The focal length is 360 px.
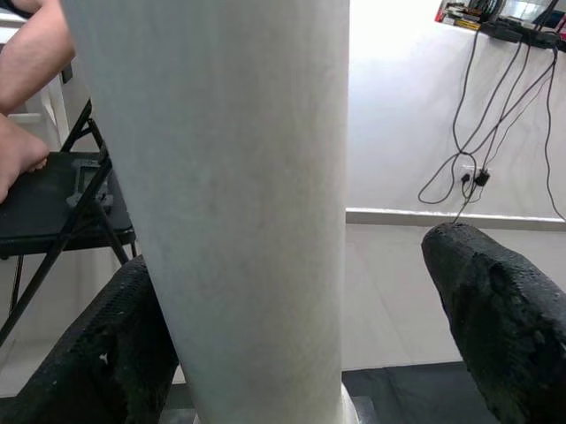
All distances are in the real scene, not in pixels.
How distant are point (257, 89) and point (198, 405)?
74mm

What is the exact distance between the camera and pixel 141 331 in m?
0.066

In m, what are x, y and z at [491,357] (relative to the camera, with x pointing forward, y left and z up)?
(0.068, -0.040, -0.028)

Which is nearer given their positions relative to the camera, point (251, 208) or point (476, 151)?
point (251, 208)

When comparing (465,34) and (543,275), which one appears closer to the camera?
(543,275)

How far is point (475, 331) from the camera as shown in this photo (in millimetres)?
72

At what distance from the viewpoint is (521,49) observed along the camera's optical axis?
1143mm

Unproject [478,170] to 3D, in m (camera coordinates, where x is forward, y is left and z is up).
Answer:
(1.413, -0.781, 0.167)

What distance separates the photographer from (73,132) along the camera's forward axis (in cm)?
88.8

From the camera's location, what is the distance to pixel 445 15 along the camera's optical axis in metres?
1.072

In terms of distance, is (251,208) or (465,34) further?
(465,34)

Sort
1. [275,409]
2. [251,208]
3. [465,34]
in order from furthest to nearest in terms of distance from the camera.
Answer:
[465,34], [275,409], [251,208]

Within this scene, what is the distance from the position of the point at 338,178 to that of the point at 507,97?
1469 mm

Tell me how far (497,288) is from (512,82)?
1440 millimetres

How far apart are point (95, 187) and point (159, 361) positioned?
0.580 metres

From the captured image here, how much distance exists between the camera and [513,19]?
44.58 inches

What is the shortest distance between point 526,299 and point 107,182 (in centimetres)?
74.4

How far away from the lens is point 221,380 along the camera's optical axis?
0.224ft

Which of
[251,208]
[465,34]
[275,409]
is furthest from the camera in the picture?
[465,34]

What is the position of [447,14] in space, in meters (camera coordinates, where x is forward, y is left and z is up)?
(1.075, -0.503, 0.609)

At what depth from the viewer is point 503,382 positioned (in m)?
0.065

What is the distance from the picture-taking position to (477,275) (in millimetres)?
72

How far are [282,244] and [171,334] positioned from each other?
0.115 feet
